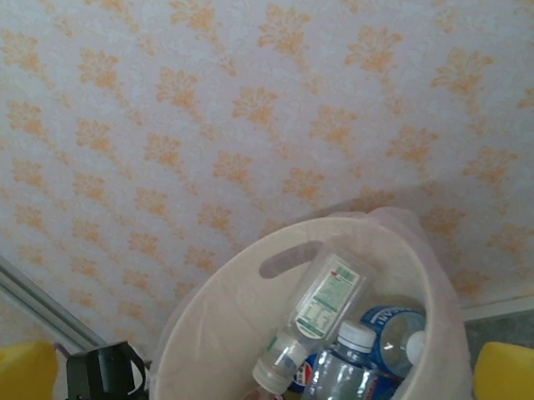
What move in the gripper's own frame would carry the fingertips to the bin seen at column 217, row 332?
Left: 5.5 cm / down: 25.8 cm / forward: 28.8 cm
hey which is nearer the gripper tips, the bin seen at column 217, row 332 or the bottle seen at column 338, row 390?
The bottle
